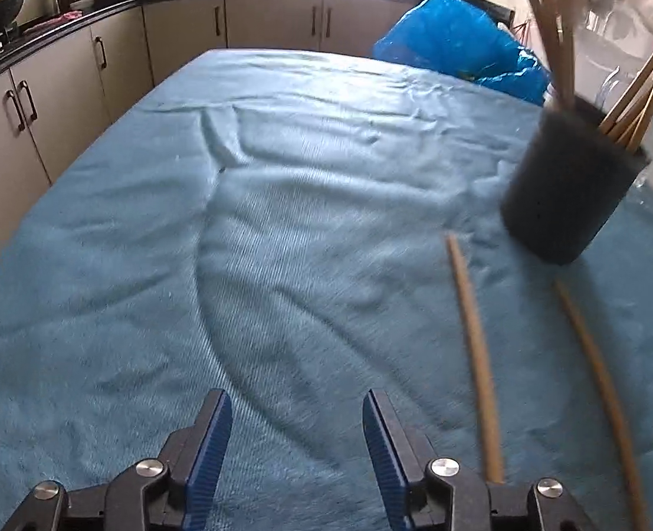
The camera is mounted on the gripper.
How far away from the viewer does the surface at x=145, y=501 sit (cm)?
5.8 centimetres

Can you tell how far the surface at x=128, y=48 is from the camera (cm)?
106.9 centimetres

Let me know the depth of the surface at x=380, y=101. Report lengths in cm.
35.2 centimetres

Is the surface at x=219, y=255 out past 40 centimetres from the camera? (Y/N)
N

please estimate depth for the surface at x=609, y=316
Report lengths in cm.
19.3 centimetres

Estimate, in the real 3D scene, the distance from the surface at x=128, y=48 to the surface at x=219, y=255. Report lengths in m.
1.411 metres

